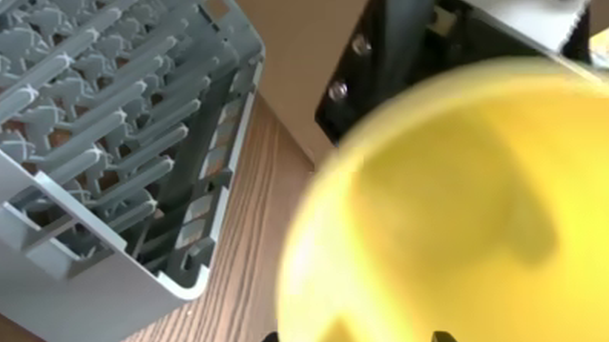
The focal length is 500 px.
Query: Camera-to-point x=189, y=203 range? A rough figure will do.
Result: About 44 centimeters
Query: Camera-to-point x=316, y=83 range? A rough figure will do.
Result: About 84 centimeters
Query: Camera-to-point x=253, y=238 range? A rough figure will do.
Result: About 64 centimeters
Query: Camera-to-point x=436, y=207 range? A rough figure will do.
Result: About 14 centimeters
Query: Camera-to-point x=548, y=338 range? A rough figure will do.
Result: About 13 centimeters
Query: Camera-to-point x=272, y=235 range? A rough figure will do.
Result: About 69 centimeters
